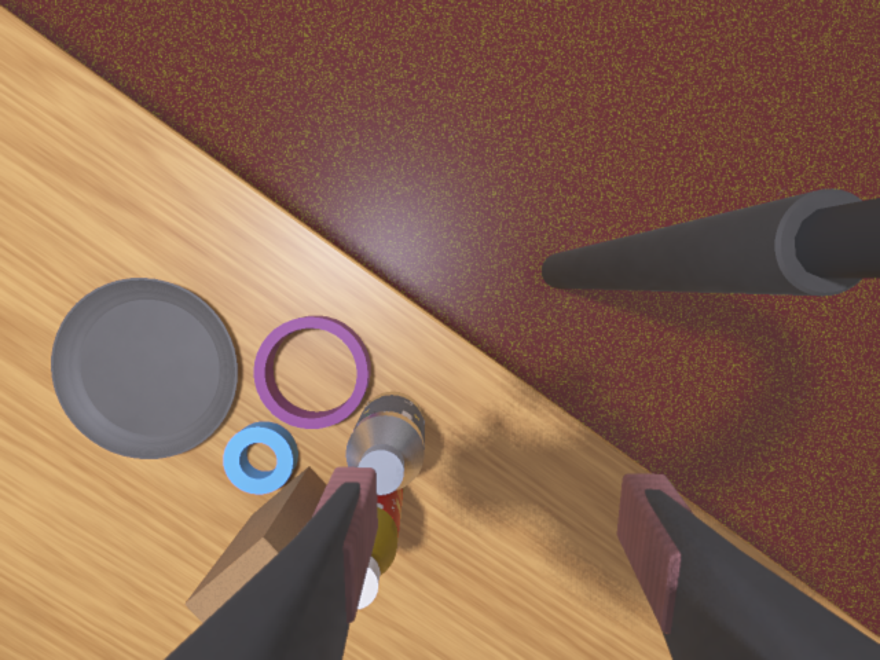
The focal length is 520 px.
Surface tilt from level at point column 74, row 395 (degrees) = 25°
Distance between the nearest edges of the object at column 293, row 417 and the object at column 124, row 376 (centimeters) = 1.8 centimetres
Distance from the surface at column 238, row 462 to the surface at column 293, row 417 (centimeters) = 6.3 centimetres
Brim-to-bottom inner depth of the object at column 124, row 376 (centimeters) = 0.9 centimetres
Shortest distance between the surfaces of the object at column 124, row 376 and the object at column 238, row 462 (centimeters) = 1.6 centimetres
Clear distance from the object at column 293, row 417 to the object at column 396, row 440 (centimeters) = 0.7 centimetres
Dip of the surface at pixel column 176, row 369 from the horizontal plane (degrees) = 0°
